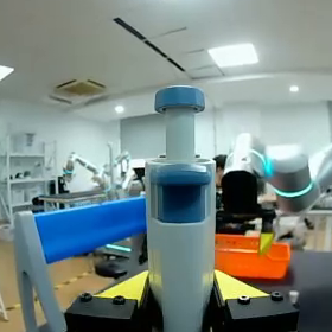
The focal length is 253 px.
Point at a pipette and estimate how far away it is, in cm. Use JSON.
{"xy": [179, 262], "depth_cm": 9.0}
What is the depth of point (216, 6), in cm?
199.6
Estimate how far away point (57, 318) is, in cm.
26.3
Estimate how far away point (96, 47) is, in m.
2.691
